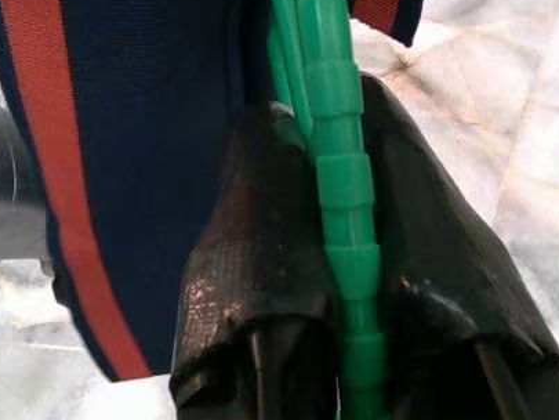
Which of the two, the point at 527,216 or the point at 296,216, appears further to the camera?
the point at 527,216

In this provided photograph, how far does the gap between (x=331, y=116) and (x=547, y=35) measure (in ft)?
3.53

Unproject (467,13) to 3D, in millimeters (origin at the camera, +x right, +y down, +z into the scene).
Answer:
(345, -363, 1010)

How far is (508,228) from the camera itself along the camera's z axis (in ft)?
2.79

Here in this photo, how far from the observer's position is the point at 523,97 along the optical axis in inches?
36.83

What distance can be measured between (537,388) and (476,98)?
0.94 m

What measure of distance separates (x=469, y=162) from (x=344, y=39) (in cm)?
88.6

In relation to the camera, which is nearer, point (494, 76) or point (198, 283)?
point (198, 283)

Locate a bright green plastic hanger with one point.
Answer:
(330, 109)

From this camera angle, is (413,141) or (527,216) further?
(527,216)

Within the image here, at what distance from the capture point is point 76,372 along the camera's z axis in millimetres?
816

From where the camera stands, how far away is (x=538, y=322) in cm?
6.4

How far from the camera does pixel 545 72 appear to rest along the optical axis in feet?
3.12

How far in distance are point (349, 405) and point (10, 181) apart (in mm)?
247

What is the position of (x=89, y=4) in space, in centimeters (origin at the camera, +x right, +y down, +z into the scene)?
(-3.4, -3.7, 9.6)

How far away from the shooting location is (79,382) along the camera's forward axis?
2.659 feet

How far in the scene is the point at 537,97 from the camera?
3.070ft

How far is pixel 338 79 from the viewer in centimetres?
6.2
